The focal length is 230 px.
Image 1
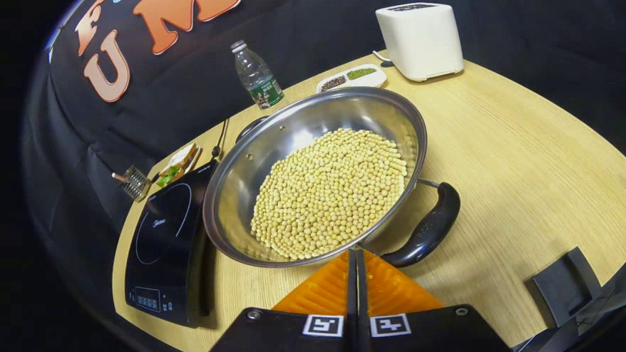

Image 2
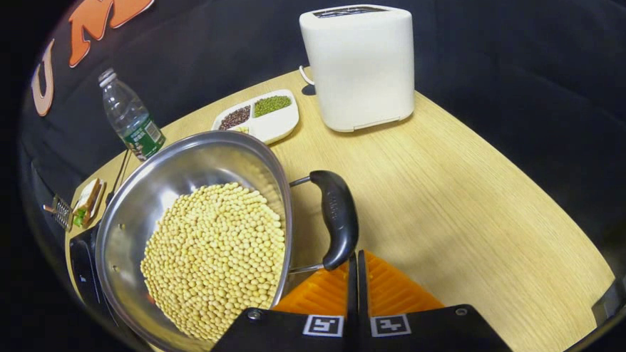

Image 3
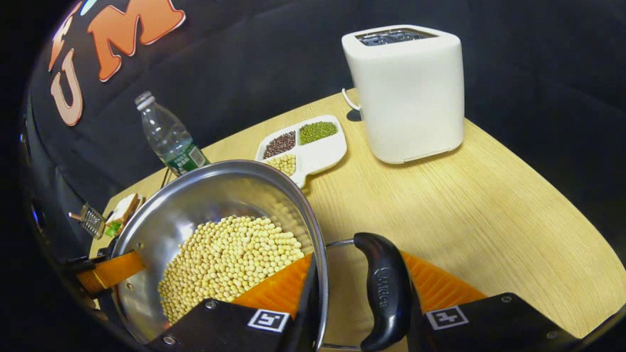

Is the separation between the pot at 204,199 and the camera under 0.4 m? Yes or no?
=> Yes
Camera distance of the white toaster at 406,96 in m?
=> 0.191 m
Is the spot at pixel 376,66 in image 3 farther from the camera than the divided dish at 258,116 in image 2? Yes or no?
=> No
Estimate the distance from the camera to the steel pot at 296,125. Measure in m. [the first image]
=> 0.315 m
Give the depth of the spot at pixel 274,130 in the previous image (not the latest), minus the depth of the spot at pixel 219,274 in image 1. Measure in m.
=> 0.055 m
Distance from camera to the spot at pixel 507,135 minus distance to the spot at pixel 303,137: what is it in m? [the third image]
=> 0.141 m
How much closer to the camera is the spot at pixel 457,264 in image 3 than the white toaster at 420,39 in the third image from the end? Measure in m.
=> 0.133 m
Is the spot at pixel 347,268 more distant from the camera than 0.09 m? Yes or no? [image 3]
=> Yes
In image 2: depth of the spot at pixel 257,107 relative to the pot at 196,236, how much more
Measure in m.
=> 0.156 m
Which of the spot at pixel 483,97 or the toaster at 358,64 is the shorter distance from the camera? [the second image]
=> The toaster at 358,64
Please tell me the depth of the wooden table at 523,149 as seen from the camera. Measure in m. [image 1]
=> 0.165 m
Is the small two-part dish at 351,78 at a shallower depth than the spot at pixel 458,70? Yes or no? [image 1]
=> No
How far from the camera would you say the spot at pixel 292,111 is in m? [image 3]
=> 0.520 m
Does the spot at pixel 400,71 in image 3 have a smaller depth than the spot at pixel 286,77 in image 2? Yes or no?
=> Yes
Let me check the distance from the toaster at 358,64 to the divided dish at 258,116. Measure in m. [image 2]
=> 0.202 m
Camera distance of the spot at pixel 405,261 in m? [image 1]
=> 0.130 m
